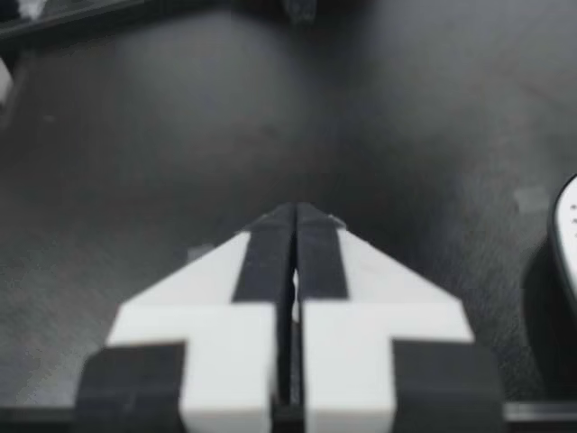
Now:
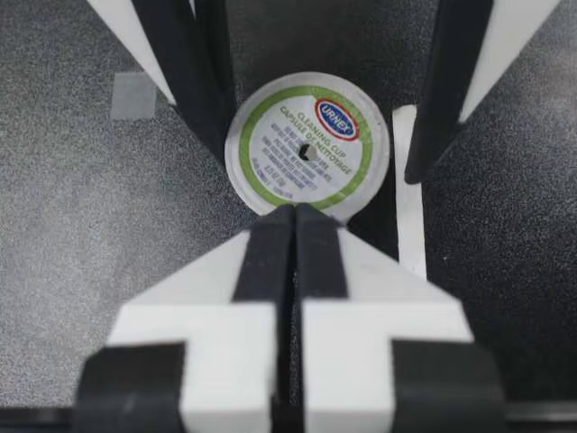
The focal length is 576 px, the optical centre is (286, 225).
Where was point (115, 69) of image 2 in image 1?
[188, 247]
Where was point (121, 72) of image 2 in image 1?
[191, 249]
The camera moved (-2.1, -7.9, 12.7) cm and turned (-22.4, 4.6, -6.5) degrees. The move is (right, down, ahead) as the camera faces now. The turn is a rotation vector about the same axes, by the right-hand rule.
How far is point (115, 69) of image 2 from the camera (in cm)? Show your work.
In image 1: (188, 247)
Lens distortion: small
Without the rotation = (188, 247) rotated by (22.4, -4.6, 6.5) degrees = (142, -4)
Shift in y = -4 - 69 = -73 px
Pixels from centre = -4 - 225 = -229 px
Depth = (focal length * move down - pixels from centre * move ahead) / shift = (576 * (-7.9) - (-229) * 12.7) / (-73) = (-4550.4 - (-2908.3)) / (-73) = -1642.1 / (-73) = 22.5 cm
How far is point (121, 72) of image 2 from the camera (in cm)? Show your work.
In image 1: (191, 249)
Lens distortion: small
Without the rotation = (191, 249) rotated by (22.4, -4.6, 6.5) degrees = (145, -1)
Shift in y = -1 - 72 = -73 px
Pixels from centre = -1 - 225 = -226 px
Depth = (focal length * move down - pixels from centre * move ahead) / shift = (576 * (-7.9) - (-226) * 12.7) / (-73) = (-4550.4 - (-2870.2)) / (-73) = -1680.2 / (-73) = 23.0 cm
